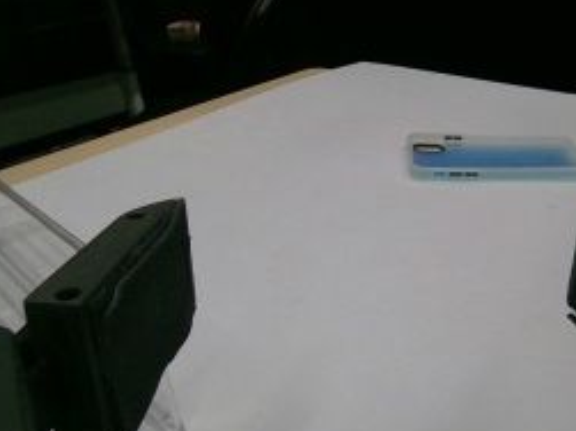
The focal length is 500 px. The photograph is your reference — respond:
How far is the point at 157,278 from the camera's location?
88 mm

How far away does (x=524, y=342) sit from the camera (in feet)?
0.777

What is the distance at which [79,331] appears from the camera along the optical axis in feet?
0.228

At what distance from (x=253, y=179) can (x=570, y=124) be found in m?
0.324

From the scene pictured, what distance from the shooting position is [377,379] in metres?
0.229

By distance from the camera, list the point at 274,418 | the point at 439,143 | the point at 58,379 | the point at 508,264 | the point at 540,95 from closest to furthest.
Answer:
the point at 58,379 → the point at 274,418 → the point at 508,264 → the point at 439,143 → the point at 540,95

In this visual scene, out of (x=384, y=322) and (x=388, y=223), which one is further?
(x=388, y=223)

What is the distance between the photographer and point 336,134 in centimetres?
50.1

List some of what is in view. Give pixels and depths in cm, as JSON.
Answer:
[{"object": "phone case", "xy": [499, 157], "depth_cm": 41.4}]

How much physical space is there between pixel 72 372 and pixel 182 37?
218.6cm

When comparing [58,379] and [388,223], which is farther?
[388,223]

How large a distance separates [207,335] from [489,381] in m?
0.144

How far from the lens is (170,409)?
212 millimetres

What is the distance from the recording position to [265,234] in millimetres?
348

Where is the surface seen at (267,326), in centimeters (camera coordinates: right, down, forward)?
(-1.0, 5.9, 26.8)

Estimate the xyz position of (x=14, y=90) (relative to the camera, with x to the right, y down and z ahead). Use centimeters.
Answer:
(-92.2, -42.6, 182.3)

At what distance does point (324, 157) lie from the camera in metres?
0.452

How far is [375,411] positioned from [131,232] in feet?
0.533
